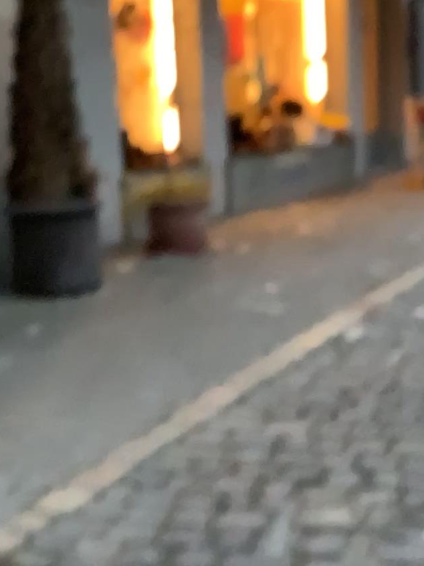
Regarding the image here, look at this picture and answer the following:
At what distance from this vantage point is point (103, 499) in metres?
3.42

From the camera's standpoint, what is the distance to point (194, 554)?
301cm

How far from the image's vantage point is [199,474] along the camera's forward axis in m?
3.57

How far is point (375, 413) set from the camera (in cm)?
398
